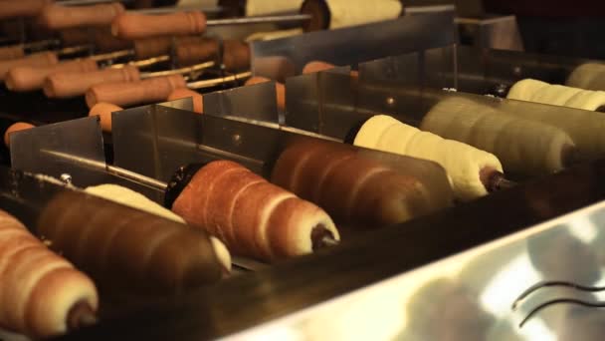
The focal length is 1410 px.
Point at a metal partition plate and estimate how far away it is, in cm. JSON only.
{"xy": [353, 43], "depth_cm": 205.2}
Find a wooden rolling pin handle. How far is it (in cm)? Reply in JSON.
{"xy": [134, 91], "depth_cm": 184.1}
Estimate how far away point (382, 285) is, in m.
1.150
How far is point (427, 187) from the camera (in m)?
1.277
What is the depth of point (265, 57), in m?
1.948
